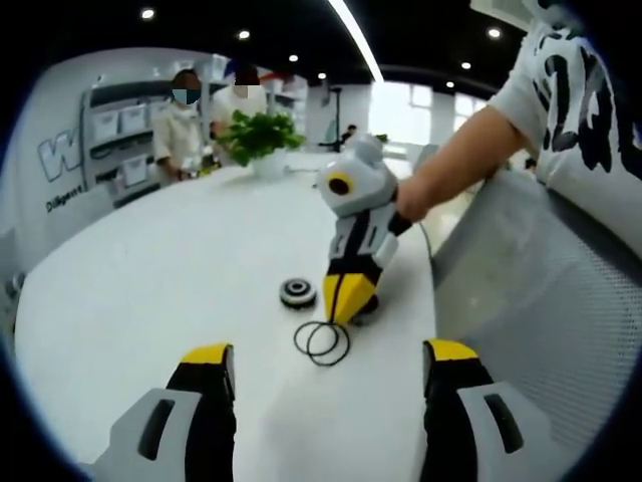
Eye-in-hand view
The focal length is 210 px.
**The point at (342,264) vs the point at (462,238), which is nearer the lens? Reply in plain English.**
That's the point at (342,264).

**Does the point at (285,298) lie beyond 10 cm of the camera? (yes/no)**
yes

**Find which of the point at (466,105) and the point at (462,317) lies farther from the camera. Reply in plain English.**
Looks like the point at (466,105).

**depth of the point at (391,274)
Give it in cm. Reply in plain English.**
Around 29.4 cm.

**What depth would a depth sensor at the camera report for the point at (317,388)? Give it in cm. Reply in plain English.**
15.3 cm or so.

